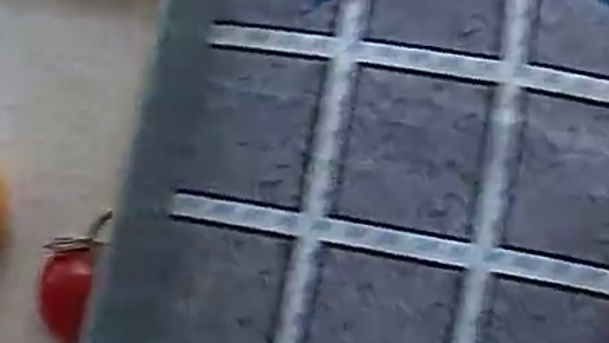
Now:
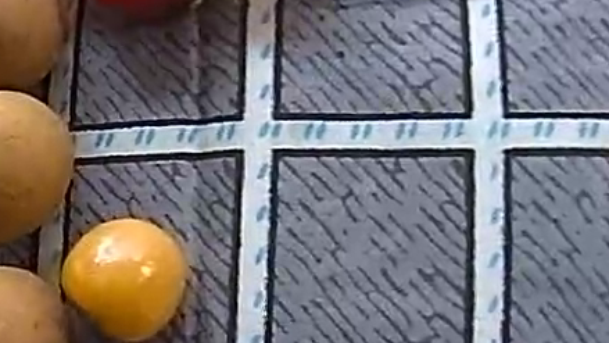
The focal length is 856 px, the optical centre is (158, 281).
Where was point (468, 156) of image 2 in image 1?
out of view
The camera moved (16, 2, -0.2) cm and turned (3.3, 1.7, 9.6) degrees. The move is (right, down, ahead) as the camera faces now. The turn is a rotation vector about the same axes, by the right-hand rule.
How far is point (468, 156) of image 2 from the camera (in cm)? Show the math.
Same point in image 1: out of view, so can't triangulate
Depth ≈ 13.6 cm
